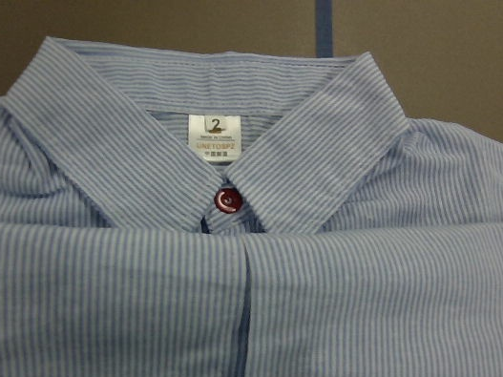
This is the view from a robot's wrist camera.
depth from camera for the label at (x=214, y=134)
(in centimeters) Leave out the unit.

21.4

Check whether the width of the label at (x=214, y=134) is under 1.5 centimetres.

no

